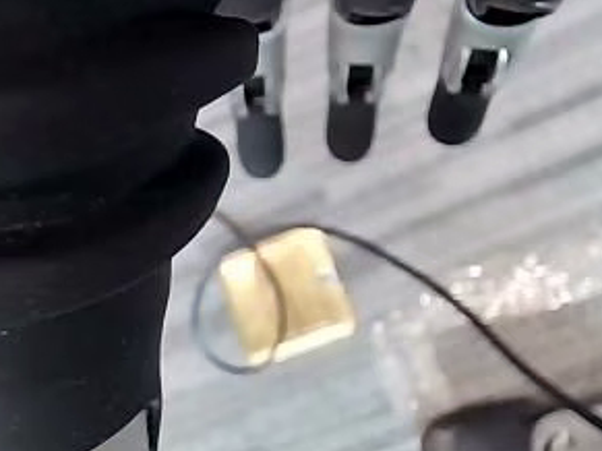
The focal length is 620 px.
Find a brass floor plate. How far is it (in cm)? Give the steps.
Location: (319, 315)
Edge pixels: (230, 316), (339, 275)
Apparent size = √((339 - 230)² + (316 - 275)²) = 116 px
Actual size ≈ 11.5 cm
Depth = focal length × actual size / apparent size = 620 × 11.5 / 116 = 61.5 cm
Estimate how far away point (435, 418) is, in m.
0.575
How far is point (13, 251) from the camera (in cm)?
6.0
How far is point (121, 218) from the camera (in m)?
0.065
